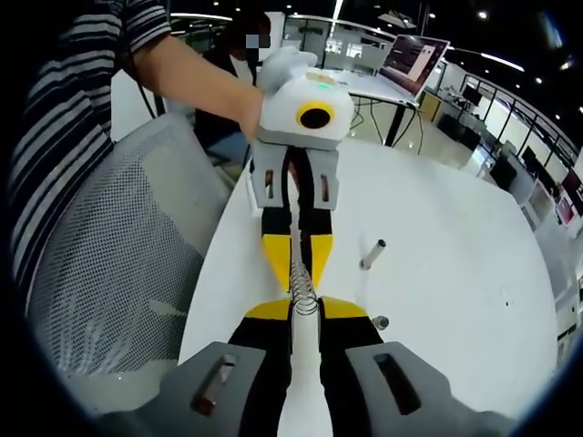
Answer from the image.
Between the surface at (425, 178) and the surface at (370, 63), the more distant from the lens is the surface at (370, 63).
As for the surface at (157, 290) and the surface at (210, 241), the farther away is the surface at (210, 241).
The surface at (412, 95) sits 41.3 centimetres from the camera.
In this image, the depth of the surface at (253, 256) is roughly 24.6 centimetres.
Along the camera's viewing axis, the surface at (444, 94) is 308.3 centimetres out.
Measured in 3D, the distance from the surface at (210, 241) to the surface at (412, 95) is 62.5 centimetres.
The distance from the surface at (370, 63) to the surface at (444, 94) is 204.0 centimetres.
